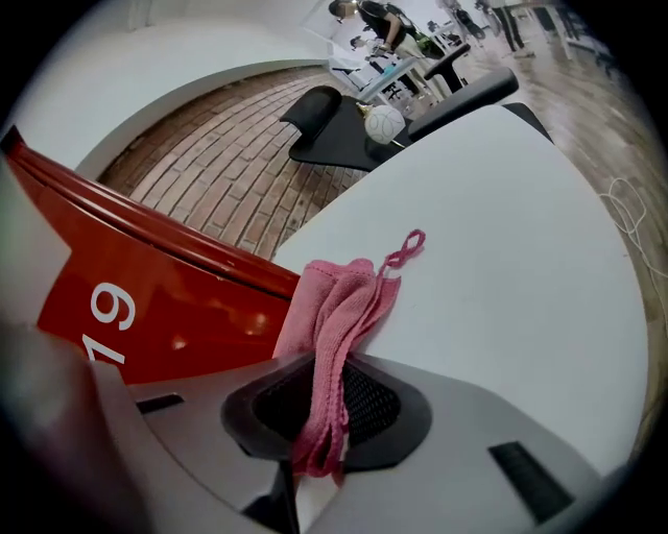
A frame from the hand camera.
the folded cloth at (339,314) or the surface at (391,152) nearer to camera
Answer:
The folded cloth at (339,314)
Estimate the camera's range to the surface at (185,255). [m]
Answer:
0.079 m
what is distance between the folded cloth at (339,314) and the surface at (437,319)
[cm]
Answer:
6.4 cm
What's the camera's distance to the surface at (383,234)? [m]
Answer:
0.154 m
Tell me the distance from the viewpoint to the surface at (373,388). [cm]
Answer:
6.8 cm
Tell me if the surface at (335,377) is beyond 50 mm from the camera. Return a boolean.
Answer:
True
